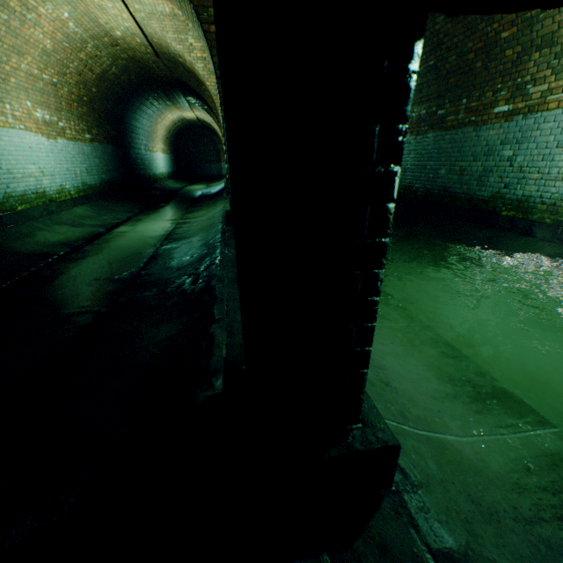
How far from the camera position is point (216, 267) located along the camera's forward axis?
3.41 meters

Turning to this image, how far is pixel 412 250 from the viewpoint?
5.66 metres

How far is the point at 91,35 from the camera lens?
7.28 metres

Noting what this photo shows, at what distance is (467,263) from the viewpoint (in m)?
4.52

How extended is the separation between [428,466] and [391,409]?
1.07 ft

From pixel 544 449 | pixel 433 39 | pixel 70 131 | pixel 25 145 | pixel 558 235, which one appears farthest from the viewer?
pixel 70 131

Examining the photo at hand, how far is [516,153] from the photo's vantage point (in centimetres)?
492

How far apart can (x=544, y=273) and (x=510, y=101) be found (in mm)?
3208

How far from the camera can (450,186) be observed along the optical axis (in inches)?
253

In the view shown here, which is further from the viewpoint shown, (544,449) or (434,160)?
(434,160)

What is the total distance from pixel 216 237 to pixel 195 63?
6.29 metres

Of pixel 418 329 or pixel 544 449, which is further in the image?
pixel 418 329

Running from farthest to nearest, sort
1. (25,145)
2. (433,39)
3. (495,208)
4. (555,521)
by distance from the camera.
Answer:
1. (25,145)
2. (433,39)
3. (495,208)
4. (555,521)

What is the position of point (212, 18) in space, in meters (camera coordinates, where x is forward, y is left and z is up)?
(4.16, 1.02, 3.90)

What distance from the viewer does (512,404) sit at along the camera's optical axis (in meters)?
1.90

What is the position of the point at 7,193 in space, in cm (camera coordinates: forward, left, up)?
(593, 577, 184)

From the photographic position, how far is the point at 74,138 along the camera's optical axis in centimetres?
869

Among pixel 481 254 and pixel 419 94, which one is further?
pixel 419 94

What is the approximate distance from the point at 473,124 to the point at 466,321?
4804 millimetres

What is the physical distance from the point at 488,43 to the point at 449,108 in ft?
4.27

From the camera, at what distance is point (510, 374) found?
92.6 inches

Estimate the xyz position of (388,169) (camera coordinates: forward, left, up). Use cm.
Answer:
(72, -27, 29)

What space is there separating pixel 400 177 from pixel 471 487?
27.8 ft
